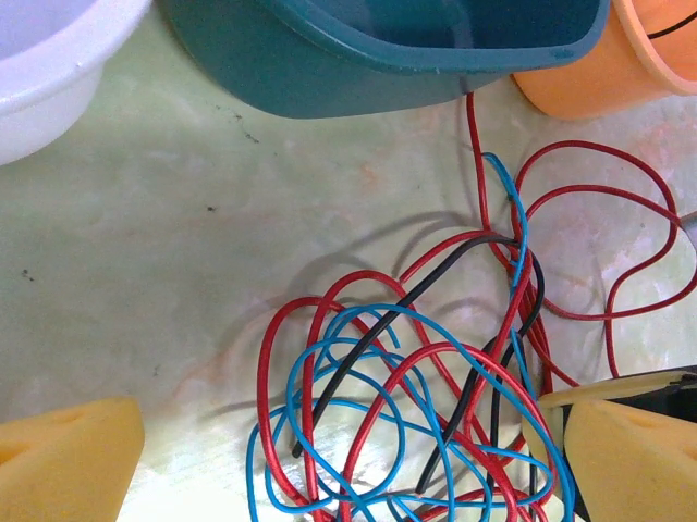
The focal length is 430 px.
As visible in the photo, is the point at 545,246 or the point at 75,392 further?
the point at 545,246

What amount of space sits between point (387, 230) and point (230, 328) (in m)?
0.075

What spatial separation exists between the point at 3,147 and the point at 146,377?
0.069 m

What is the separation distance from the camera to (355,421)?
0.159m

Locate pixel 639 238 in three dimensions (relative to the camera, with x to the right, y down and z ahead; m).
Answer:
(0.197, -0.015, 0.286)

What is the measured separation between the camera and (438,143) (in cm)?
19.8

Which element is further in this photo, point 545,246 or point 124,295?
point 545,246

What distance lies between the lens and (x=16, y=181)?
114 millimetres

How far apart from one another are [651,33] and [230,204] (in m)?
0.311

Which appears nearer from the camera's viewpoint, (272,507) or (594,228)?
(272,507)

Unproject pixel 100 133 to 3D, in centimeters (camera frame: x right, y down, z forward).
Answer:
(-7.4, -3.8, 12.6)

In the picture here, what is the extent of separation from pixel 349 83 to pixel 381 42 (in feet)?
0.076

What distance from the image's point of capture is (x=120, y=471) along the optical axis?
0.280 feet

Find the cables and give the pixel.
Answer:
(414, 392)

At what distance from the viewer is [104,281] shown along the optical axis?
12.2cm

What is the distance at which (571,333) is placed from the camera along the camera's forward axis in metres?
0.234

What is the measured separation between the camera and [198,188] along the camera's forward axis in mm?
139

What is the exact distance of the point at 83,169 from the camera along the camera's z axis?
0.402ft
